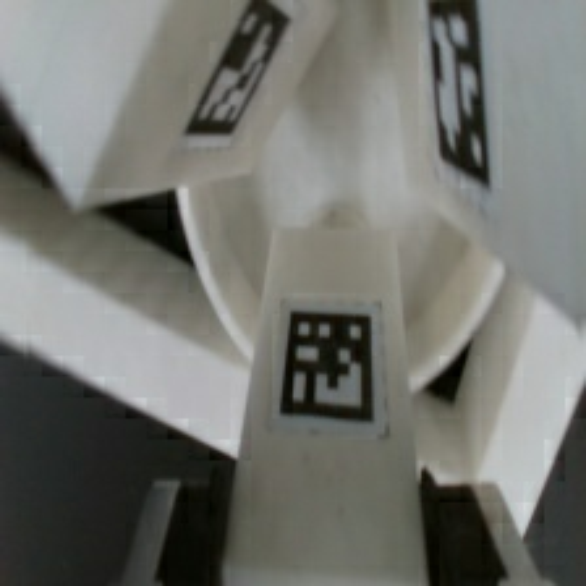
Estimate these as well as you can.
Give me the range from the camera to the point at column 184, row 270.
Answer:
Somewhere near 15.5 centimeters.
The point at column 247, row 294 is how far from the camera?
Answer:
It's 13.8 centimeters away.
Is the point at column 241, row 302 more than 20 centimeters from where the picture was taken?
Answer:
no
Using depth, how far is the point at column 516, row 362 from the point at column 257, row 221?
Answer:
I get 8.6 centimeters.
